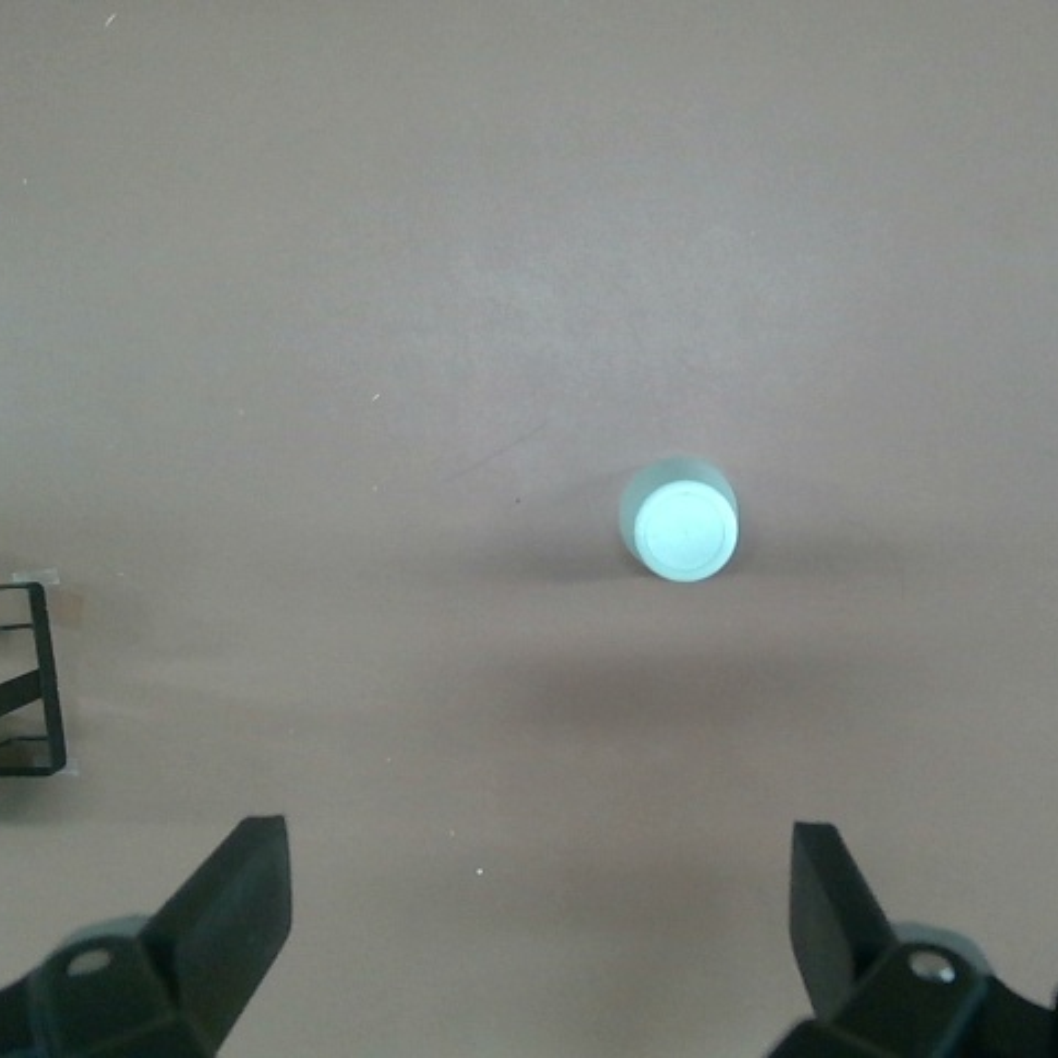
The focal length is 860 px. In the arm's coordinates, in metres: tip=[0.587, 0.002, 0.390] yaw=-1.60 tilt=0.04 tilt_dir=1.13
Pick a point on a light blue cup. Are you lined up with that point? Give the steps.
Light blue cup: at (679, 501)
Where the gripper would land: (603, 563)
Offset right in the image: about 0.045 m
Offset up in the image: about 0.044 m
Image right, in the arm's axes = (cos(yaw), sin(yaw)) = (cos(-1.60), sin(-1.60)) = (-0.029, -1.000)
Image up, in the arm's axes = (-sin(yaw), cos(yaw)) = (1.000, -0.029)
Move = offset right * image right + offset up * image up = 0.045 * (-0.029, -1.000) + 0.044 * (1.000, -0.029) = (0.043, -0.046) m
New position = tip + move = (0.587, 0.002) + (0.043, -0.046) = (0.630, -0.044) m
Length of the move = sqrt(0.043^2 + (-0.046)^2) = 0.063 m
Lined up (within 0.02 m)? 0.063 >= 0.02, so no
